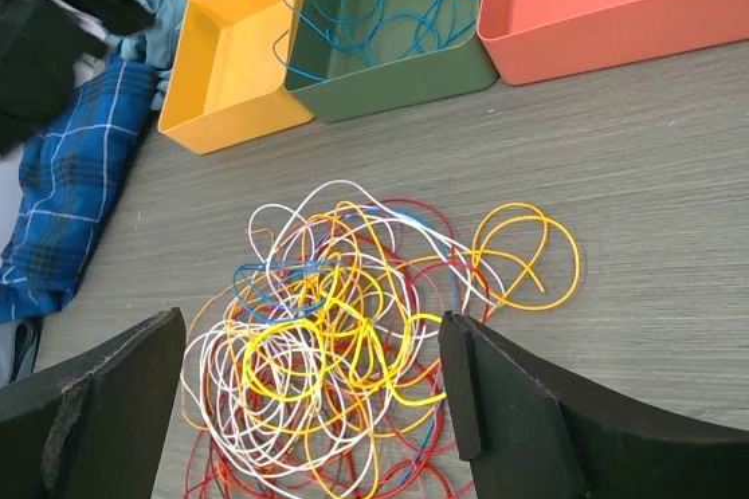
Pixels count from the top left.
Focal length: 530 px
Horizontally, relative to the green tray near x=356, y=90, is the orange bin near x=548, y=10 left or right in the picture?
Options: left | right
right
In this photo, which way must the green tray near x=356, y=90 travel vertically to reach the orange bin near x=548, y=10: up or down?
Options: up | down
up
